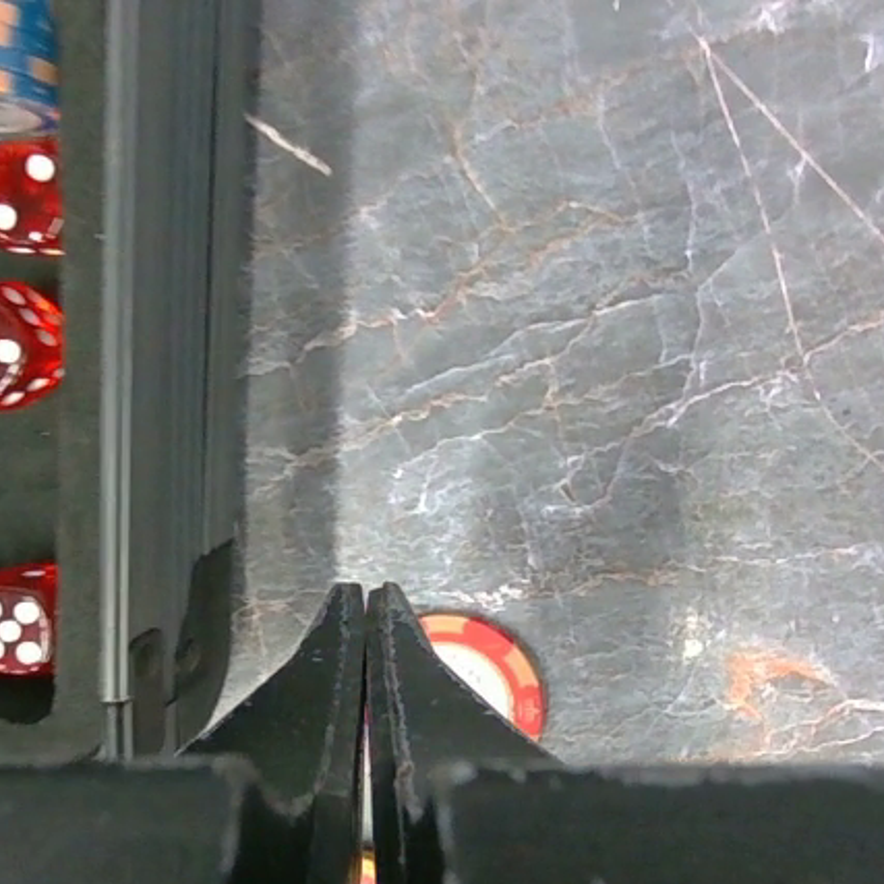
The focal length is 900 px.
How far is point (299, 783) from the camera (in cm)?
7.1
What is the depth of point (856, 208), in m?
0.16
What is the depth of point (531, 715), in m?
0.19
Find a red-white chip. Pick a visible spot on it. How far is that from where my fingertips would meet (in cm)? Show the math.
Where the fingertips would meet: pixel (366, 600), depth ~ 15.0 cm
Red-white chip: pixel (493, 667), depth ~ 18.8 cm
Ahead = object depth - fingertip depth = 18.8 - 15.0 = 3.8 cm
Right of the fingertips ~ 2.6 cm
Down from the fingertips ~ 1.8 cm
Straight-line distance = sqrt(ahead**2 + right**2 + down**2) = sqrt(3.8**2 + 2.6**2 + 1.8**2) = 4.9 cm
